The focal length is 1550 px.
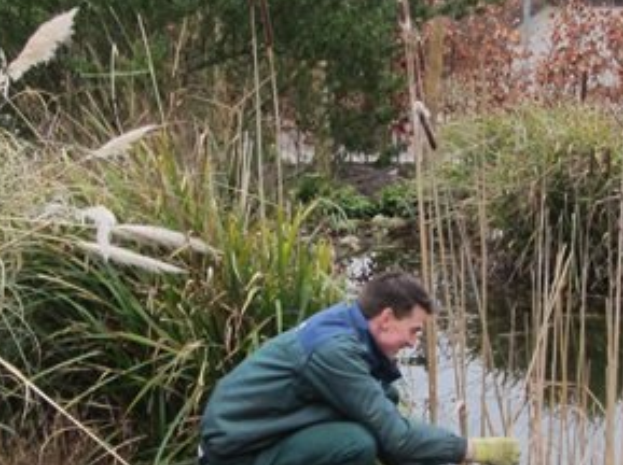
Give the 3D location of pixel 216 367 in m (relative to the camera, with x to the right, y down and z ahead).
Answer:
(-0.31, 0.43, 4.96)

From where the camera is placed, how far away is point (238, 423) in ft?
14.6

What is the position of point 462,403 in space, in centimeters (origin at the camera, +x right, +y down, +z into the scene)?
(48, 55, 492)

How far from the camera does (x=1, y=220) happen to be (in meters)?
5.02

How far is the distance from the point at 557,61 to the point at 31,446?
8.75m

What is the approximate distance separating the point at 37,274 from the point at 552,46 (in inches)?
349

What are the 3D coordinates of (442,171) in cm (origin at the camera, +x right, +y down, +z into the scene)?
(79, -37, 928)

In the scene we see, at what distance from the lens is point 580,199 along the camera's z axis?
8770 mm

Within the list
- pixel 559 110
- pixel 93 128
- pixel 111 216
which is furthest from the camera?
pixel 559 110

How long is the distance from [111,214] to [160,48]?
4202 millimetres

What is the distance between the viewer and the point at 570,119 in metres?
9.53

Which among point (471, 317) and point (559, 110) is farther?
point (559, 110)

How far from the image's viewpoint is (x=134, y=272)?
16.7 feet

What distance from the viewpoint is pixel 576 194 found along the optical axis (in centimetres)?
900

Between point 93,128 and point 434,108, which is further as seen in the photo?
point 93,128

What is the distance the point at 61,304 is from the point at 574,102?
20.2 ft

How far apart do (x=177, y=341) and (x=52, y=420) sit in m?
0.51

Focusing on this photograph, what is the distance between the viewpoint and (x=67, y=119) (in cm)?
700

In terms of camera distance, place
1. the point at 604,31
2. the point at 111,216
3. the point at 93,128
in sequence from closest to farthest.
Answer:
the point at 111,216, the point at 93,128, the point at 604,31

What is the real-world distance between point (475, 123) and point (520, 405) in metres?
3.78

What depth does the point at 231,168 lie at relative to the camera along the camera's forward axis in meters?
6.05

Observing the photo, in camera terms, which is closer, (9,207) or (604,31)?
(9,207)

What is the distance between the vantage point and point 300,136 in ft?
36.7
